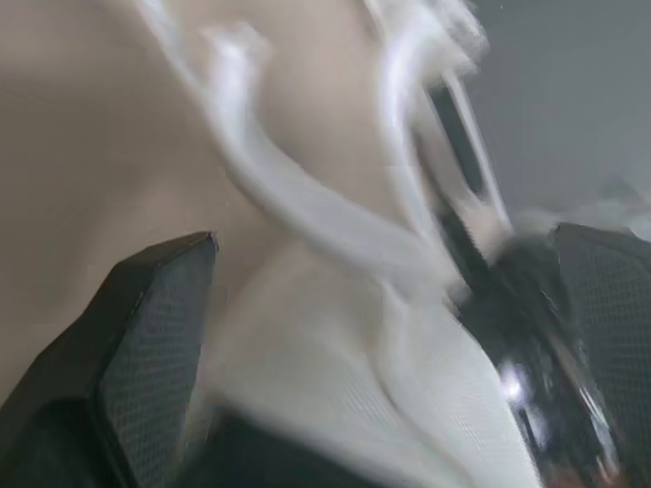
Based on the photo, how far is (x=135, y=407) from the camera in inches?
2.59

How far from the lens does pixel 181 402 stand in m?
0.081

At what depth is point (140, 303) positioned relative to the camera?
68 millimetres

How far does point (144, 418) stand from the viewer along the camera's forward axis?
0.222 feet

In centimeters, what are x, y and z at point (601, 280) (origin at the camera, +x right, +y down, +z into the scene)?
(4.7, 0.6, 8.1)

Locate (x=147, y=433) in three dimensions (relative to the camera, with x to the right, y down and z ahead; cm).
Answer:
(-2.4, 2.6, 6.8)

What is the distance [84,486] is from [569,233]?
0.292 ft

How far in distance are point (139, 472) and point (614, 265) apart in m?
0.077

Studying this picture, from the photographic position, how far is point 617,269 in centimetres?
7.6

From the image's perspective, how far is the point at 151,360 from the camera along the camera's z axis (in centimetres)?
7.1

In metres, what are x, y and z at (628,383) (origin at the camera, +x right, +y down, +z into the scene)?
(0.046, 0.021, 0.073)

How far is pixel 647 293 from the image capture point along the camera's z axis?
0.225 feet

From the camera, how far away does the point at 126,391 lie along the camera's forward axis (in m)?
0.064

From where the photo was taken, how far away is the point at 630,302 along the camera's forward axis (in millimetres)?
72
